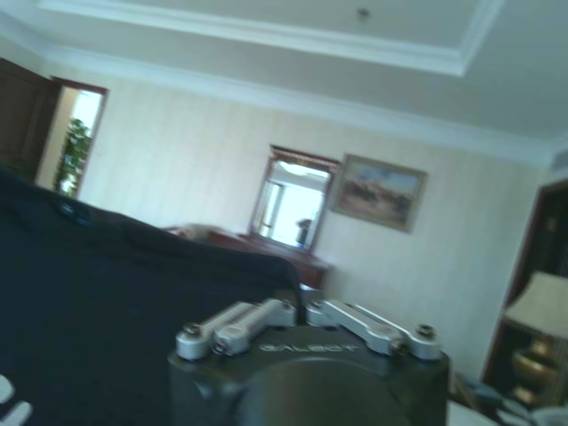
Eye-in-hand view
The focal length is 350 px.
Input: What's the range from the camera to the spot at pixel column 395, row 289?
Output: 327cm
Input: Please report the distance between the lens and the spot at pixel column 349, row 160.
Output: 344cm
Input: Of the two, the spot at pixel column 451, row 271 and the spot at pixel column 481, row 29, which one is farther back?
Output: the spot at pixel column 451, row 271
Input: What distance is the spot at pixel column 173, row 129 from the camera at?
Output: 397cm
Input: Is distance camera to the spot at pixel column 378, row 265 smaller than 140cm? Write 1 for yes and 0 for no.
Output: 0
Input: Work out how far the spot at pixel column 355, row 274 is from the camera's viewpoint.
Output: 337cm
